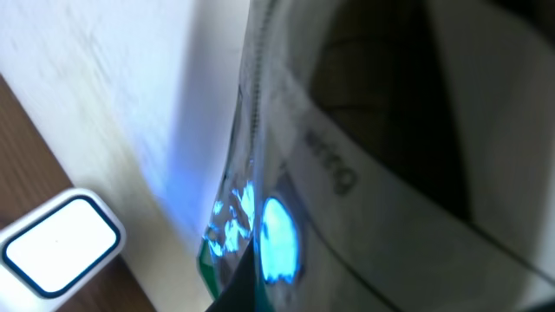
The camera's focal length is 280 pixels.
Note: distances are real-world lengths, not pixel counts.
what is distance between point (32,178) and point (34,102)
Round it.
The straight-line distance between point (32,178) and point (34,102) is 0.10 m.
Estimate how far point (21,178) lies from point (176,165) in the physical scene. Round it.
The vector from point (176,165) to point (21,178) has a length of 0.19 m.
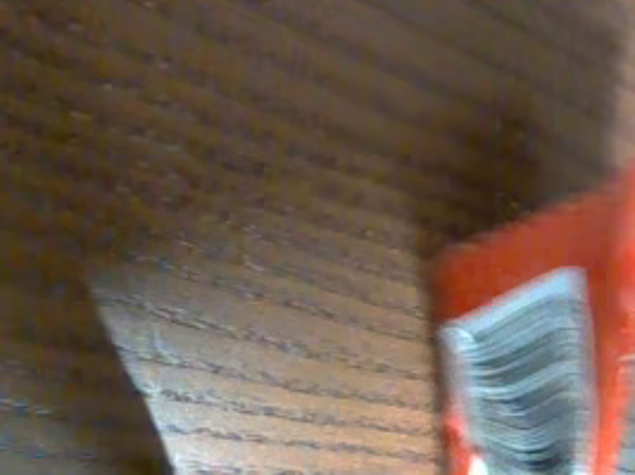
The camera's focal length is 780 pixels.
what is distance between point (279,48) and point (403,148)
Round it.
The straight-line distance between point (279,48) and point (403,148) is 0.02 m.
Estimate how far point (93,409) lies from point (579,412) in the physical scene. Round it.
The vector from point (579,412) to point (93,409) has a length of 0.07 m.
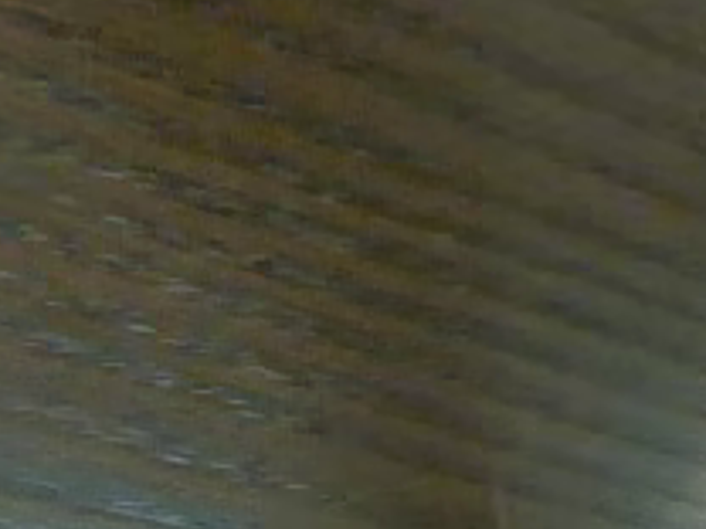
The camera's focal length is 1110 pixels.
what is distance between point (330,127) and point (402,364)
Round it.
The straight-line distance between point (330,127) and point (402,364) is 0.02 m.
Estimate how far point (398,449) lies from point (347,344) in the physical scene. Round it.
The vector from point (347,344) to point (398,449) has a length of 0.01 m.
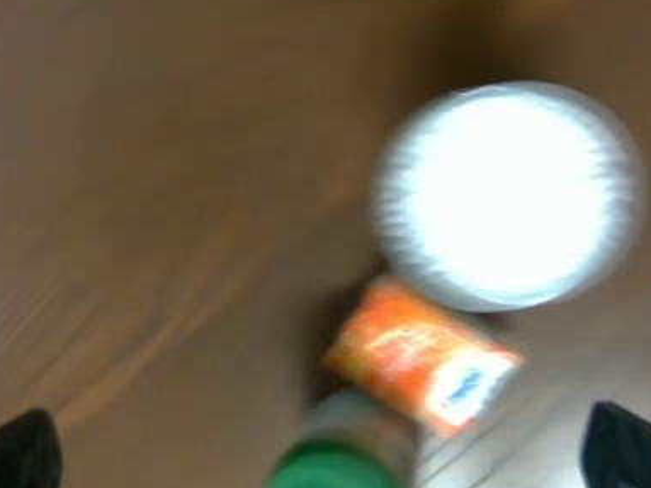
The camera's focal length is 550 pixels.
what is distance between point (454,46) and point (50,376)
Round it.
The straight-line distance between point (454,46) and point (50,376) is 0.32 m.
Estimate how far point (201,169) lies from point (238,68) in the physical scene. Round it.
The vector from point (238,68) to point (201,169) has a length of 0.06 m.
